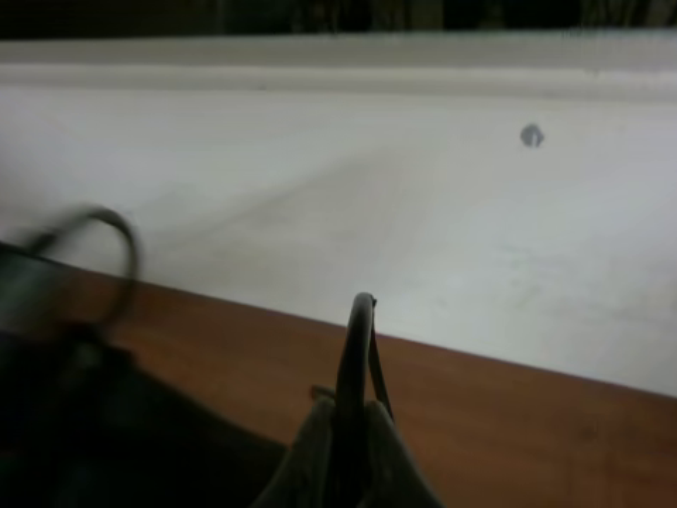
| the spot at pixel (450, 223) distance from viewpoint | 0.453 metres |
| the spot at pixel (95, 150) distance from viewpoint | 0.577 metres |
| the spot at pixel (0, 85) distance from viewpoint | 0.553 metres |
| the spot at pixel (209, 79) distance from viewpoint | 0.439 metres |
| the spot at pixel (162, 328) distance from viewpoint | 0.722 metres |
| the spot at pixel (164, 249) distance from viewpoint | 0.696 metres |
